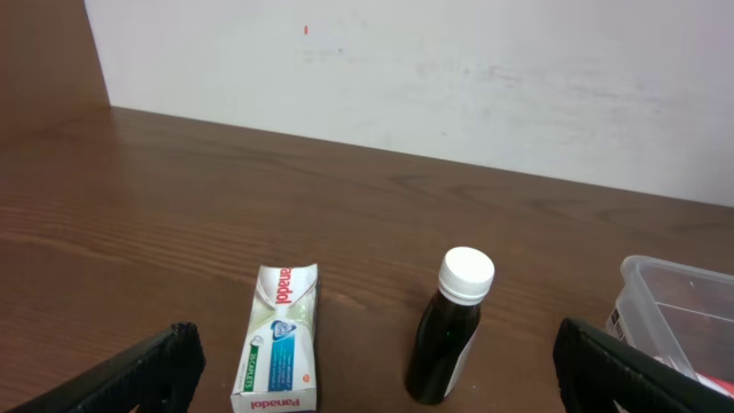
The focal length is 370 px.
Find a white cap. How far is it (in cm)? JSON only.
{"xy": [467, 267], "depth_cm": 21.3}
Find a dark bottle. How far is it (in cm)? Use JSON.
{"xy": [450, 321], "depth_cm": 22.0}
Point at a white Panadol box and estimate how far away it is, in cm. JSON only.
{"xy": [273, 389], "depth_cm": 22.4}
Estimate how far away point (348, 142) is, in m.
0.647
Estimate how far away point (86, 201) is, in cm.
42.4
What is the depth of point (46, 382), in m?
0.245
